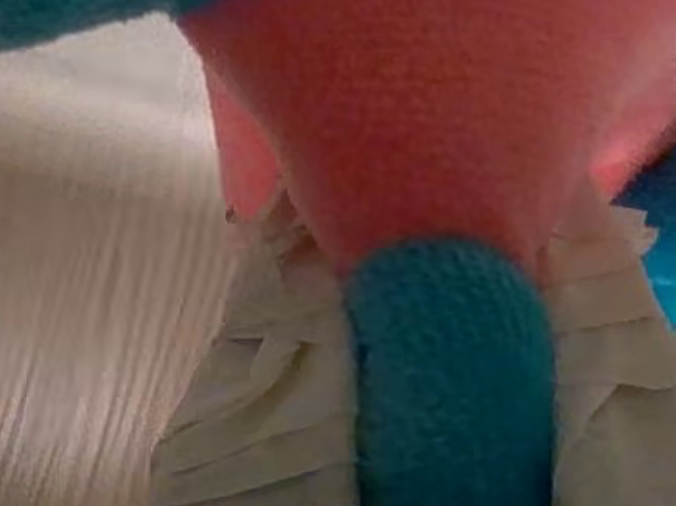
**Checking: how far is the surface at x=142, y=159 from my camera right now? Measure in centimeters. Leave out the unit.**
35.4

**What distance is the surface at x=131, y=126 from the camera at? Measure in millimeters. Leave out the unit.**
345

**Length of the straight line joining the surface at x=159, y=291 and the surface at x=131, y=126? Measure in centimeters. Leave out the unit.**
6.7

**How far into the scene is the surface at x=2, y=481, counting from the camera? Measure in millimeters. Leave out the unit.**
399

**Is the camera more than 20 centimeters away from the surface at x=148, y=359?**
Yes.

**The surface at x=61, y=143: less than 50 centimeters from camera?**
Yes.

